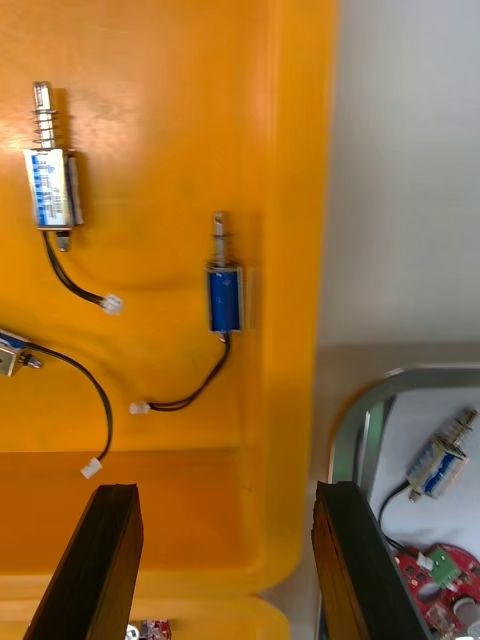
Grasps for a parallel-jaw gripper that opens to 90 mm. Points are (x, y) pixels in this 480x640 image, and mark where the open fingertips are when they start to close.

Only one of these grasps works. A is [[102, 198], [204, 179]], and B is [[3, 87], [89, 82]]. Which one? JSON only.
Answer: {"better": "B", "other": "misses"}

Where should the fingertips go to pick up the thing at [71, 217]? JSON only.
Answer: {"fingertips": [[12, 206], [111, 187]]}

